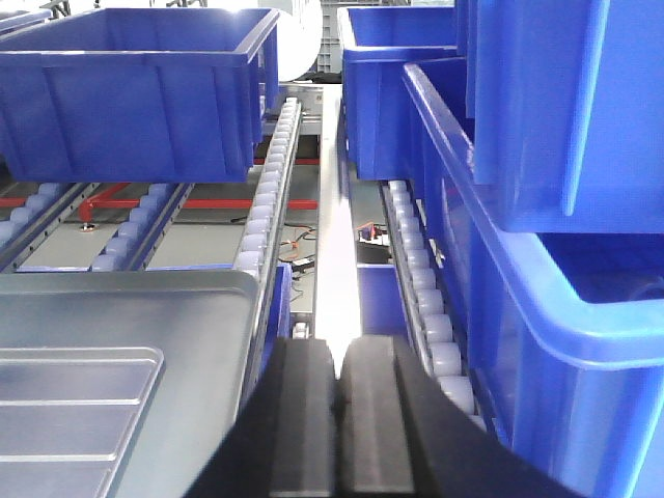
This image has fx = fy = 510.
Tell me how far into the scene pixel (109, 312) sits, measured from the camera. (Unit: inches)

About 17.1in

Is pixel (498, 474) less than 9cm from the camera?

Yep

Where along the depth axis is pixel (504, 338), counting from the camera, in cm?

About 31.2cm

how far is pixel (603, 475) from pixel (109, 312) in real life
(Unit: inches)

About 14.7in

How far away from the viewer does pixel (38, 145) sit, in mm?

About 647mm

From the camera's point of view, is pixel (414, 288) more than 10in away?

Yep

